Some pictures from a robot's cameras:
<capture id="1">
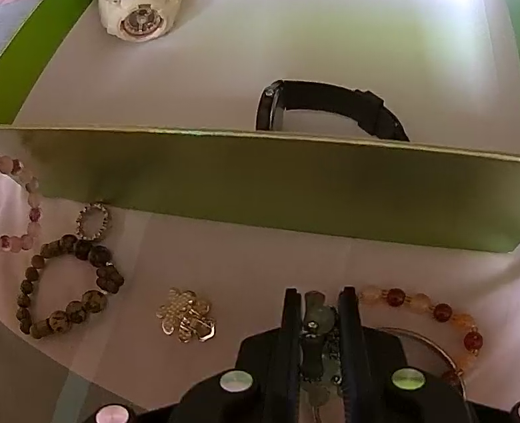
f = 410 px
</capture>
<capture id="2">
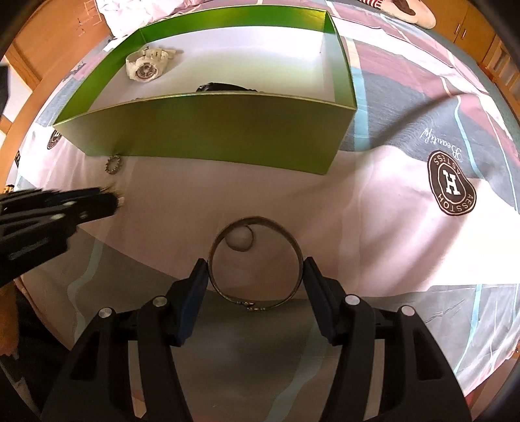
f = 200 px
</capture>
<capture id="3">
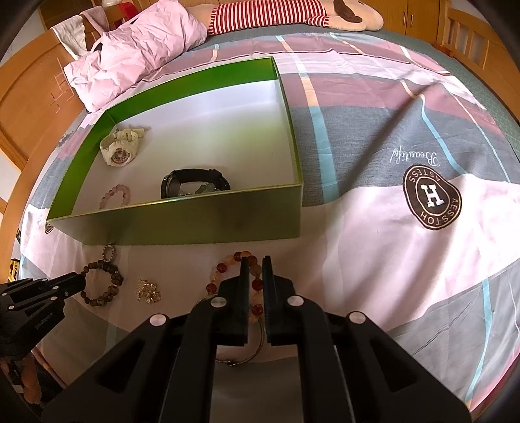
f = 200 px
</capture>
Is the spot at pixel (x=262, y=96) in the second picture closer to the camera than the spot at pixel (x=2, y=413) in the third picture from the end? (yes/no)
Yes
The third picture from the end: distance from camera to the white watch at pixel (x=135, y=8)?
23.9 cm
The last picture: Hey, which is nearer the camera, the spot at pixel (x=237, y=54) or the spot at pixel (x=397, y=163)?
The spot at pixel (x=397, y=163)
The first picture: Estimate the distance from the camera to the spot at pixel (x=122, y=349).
18.0 cm
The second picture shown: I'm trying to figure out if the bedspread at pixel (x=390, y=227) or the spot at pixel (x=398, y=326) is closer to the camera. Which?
The spot at pixel (x=398, y=326)
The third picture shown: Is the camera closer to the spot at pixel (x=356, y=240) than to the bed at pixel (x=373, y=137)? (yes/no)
Yes
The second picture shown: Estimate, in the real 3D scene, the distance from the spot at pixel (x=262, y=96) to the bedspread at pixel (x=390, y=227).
13.3 cm
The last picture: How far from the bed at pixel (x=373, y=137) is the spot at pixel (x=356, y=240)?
13.8 cm
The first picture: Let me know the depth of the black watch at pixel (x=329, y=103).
19.4 cm
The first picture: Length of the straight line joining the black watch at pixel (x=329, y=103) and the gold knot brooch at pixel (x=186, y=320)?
12.1 cm
